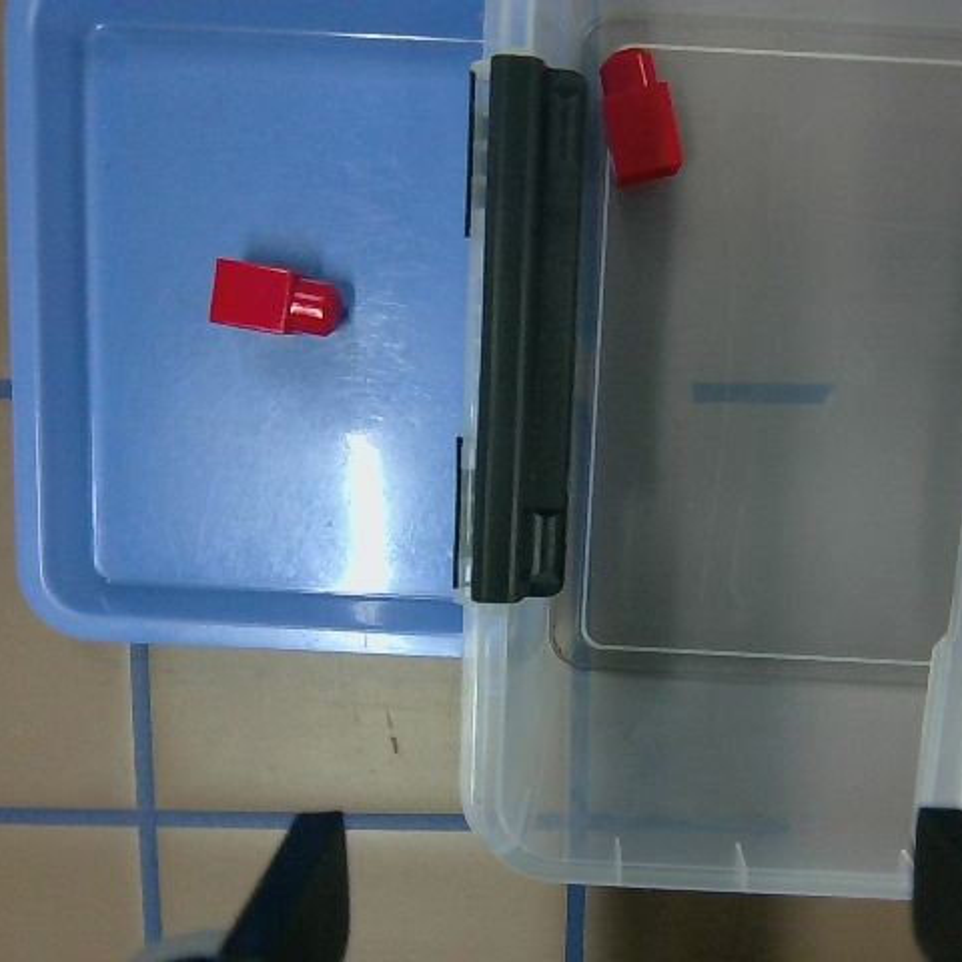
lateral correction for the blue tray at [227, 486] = left
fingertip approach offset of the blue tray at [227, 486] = 33.0 cm
